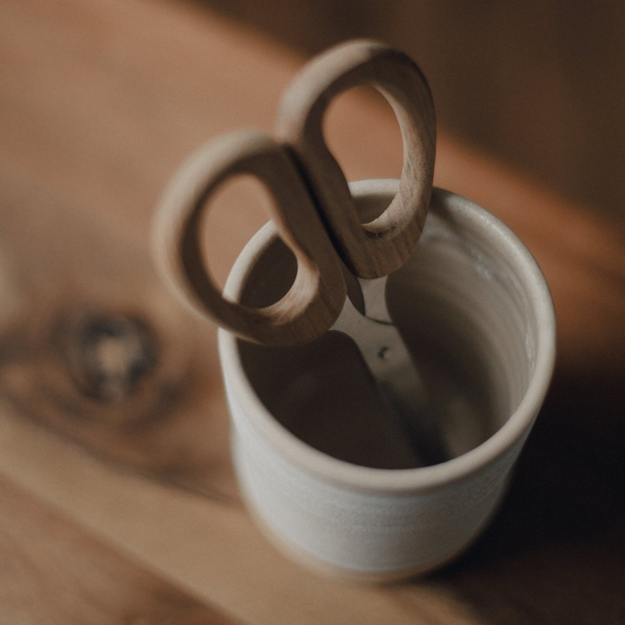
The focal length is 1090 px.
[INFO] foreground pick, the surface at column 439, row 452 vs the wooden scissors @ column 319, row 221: wooden scissors @ column 319, row 221
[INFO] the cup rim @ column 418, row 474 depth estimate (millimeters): 274
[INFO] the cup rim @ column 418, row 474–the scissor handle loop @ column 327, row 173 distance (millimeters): 78
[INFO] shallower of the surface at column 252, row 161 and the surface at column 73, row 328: surface at column 252, row 161
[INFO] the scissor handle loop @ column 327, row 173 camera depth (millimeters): 264
